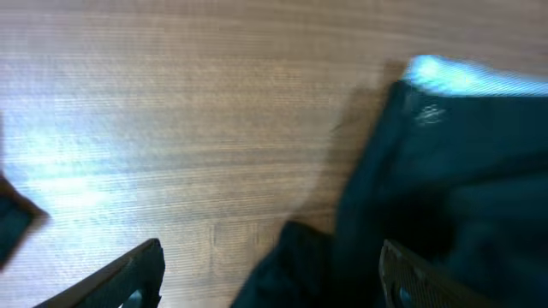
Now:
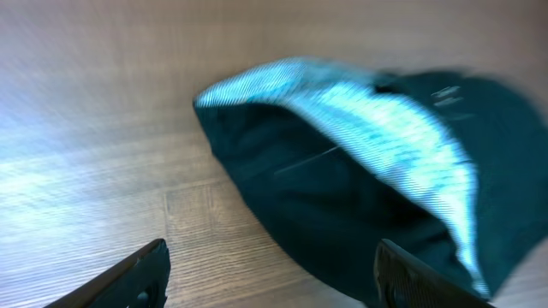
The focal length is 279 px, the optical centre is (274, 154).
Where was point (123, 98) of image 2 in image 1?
[186, 126]
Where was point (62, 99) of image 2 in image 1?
[131, 122]
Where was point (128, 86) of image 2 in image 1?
[193, 115]
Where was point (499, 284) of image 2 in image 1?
out of view
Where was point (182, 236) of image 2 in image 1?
[225, 271]
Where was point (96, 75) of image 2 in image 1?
[165, 102]
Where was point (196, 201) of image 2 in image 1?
[243, 236]
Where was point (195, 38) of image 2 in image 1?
[261, 72]
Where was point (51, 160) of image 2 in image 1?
[114, 179]
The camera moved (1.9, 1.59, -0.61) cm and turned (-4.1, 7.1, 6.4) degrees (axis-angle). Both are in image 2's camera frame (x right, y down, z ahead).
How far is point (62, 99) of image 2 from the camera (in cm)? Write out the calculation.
Same point in image 1: (131, 122)
Lens distortion: small
With the camera's turn undone = (131, 122) rotated by (4.1, -7.1, -6.4) degrees = (78, 118)
Parallax in y = 118 − 99 = 19 px
Pixels from centre = 118 − 154 = -36 px
Depth = (focal length × move down − pixels from centre × move ahead) ÷ parallax = (279 × 1.59 − (-36) × (-0.61)) ÷ 19 = (443.61 − 21.96) ÷ 19 = 421.65 ÷ 19 = 22.2 cm
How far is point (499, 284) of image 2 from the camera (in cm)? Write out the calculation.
Same point in image 1: out of view, so can't triangulate
Estimated depth ≈ 33.0 cm
